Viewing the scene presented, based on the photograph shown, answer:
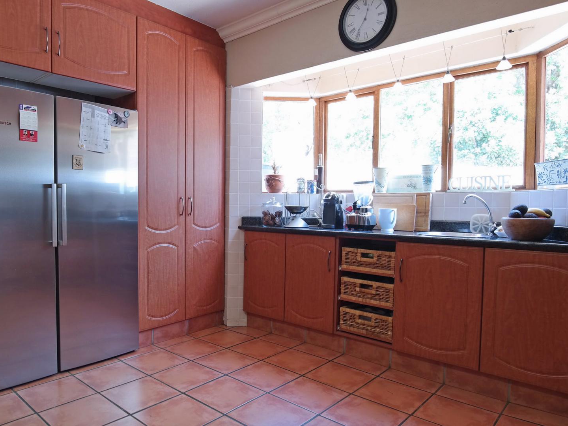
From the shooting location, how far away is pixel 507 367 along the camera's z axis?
6.42 ft

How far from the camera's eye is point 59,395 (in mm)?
2157

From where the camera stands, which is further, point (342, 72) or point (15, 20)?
point (342, 72)

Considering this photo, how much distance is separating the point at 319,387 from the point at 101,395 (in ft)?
3.90

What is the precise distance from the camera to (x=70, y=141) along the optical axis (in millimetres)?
2437

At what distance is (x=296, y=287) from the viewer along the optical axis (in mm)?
2939

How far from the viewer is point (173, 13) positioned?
3.02 meters

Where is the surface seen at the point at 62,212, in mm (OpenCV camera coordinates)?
(-1316, -1, 2395)

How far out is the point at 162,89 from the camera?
9.68 feet

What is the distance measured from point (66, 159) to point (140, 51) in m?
0.97

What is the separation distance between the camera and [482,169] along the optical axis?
278 centimetres

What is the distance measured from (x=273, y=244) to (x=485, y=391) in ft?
5.71

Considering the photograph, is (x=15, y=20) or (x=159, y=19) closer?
(x=15, y=20)

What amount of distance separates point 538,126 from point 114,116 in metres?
2.85

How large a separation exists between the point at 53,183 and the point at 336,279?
1.88 meters

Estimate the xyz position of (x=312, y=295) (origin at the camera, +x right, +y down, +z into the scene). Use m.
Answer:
(0.21, 0.61, 2.84)

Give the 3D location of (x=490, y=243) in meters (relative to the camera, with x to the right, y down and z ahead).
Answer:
(1.11, 0.16, 2.01)

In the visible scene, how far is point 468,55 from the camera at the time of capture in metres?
2.79

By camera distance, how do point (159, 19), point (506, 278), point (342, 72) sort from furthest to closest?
1. point (342, 72)
2. point (159, 19)
3. point (506, 278)

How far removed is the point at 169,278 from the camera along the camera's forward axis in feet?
9.88

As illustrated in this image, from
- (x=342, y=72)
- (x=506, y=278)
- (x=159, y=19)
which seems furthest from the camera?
(x=342, y=72)

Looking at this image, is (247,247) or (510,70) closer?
(510,70)

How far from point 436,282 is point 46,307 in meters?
2.30
